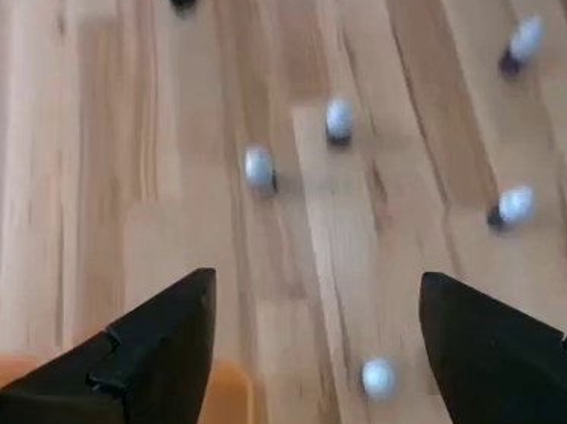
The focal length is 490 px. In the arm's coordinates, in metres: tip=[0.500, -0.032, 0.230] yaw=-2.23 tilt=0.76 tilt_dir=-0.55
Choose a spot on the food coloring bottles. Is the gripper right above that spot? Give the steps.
Food coloring bottles: at (336, 119)
Spot straight below the gripper: (337, 378)
Error right in the picture ~ 0.007 m
Error up in the picture ~ 0.156 m
Picture right, in the arm's axes = (cos(yaw), sin(yaw)) = (cos(-2.23), sin(-2.23)) = (-0.612, -0.790)
Picture up, in the arm's axes = (-sin(yaw), cos(yaw)) = (0.790, -0.612)
Move = error right * picture right + error up * picture up = 0.007 * (-0.612, -0.790) + 0.156 * (0.790, -0.612) = (0.119, -0.101) m
Target = tip + move = (0.500, -0.032) + (0.119, -0.101) = (0.619, -0.133) m
Distance to move = sqrt(0.119**2 + (-0.101)**2) = 0.156 m
Lined up (within 0.02 m)? 0.156 >= 0.02, so no
